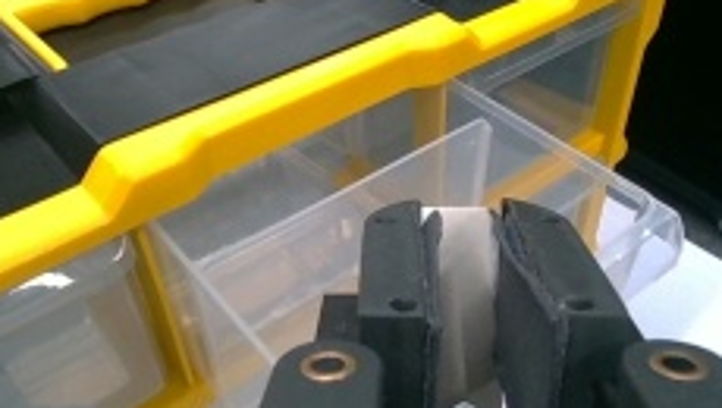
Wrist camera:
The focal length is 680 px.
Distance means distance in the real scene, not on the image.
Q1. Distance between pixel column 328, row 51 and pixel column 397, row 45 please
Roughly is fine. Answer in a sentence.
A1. The real-world distance between pixel column 328, row 51 and pixel column 397, row 45 is approximately 24mm.

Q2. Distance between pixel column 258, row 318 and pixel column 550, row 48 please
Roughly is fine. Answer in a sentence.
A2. The real-world distance between pixel column 258, row 318 and pixel column 550, row 48 is approximately 161mm.

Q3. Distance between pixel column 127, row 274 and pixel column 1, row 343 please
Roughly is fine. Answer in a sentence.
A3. The real-world distance between pixel column 127, row 274 and pixel column 1, row 343 is approximately 38mm.

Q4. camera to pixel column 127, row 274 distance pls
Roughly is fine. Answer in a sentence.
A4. In camera coordinates, pixel column 127, row 274 has a depth of 209mm.

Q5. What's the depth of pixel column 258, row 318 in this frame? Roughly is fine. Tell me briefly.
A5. The scene depth at pixel column 258, row 318 is 204mm.

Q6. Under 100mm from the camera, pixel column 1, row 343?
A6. nope

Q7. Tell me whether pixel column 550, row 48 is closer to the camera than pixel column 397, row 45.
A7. nope

